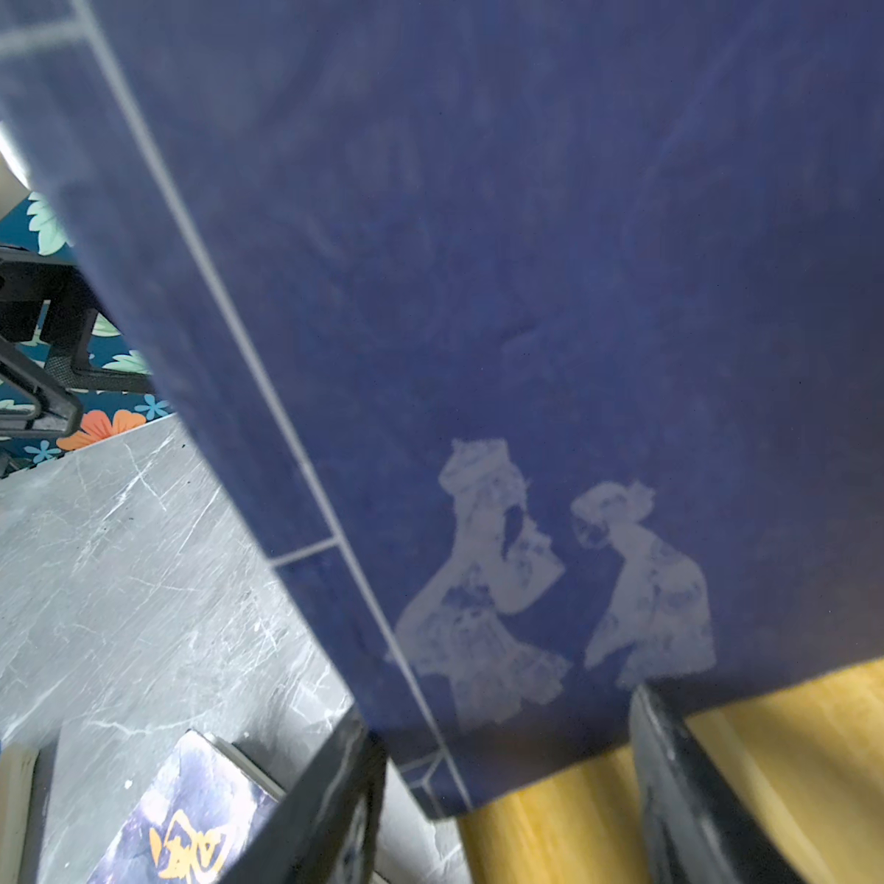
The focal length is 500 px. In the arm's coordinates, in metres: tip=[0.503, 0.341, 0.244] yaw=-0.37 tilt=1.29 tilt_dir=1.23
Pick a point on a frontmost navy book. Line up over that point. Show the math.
Frontmost navy book: at (656, 326)
Where the gripper would land: (498, 711)
Gap right in the image ≈ 0.026 m
Gap up in the image ≈ 0.013 m
Image right, in the arm's axes = (cos(yaw), sin(yaw)) = (cos(-0.37), sin(-0.37)) = (0.932, -0.362)
Image up, in the arm's axes = (-sin(yaw), cos(yaw)) = (0.362, 0.932)
Move = gap right × image right + gap up × image up = 0.026 × (0.932, -0.362) + 0.013 × (0.362, 0.932) = (0.029, 0.003) m
New position = tip + move = (0.503, 0.341) + (0.029, 0.003) = (0.532, 0.344) m
Distance to move = √(0.029² + 0.003²) = 0.029 m
Lined up before the move (within 0.02 m)? 0.029 ≥ 0.02, so no
